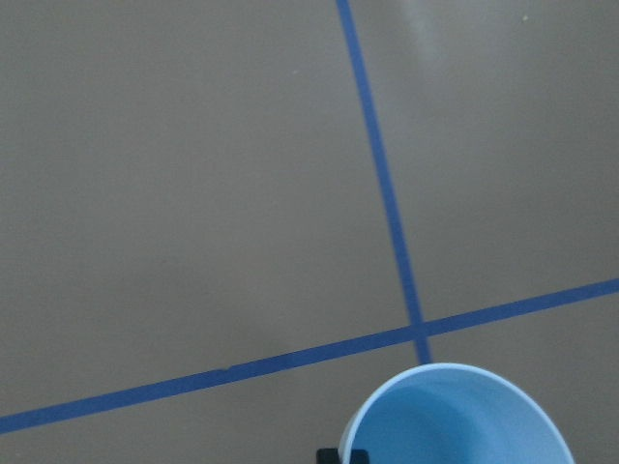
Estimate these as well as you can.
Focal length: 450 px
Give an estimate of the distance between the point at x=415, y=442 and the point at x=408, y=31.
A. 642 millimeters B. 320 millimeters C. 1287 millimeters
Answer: B
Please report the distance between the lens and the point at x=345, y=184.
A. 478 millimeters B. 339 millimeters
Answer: B
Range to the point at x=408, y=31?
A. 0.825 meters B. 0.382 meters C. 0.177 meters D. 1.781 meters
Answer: B
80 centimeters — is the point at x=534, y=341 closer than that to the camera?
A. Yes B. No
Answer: A
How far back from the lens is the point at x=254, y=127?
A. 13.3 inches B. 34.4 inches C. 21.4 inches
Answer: A
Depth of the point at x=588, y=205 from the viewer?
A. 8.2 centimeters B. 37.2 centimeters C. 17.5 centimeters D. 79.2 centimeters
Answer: B
